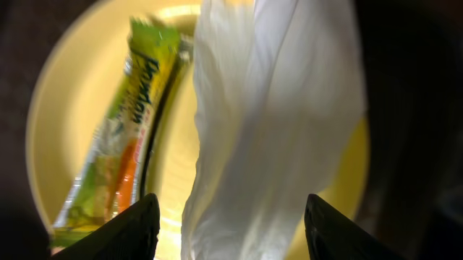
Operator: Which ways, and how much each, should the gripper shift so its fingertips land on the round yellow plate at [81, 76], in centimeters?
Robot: The fingertips need to go 9.0 cm left, 4.1 cm up and 7.0 cm forward.
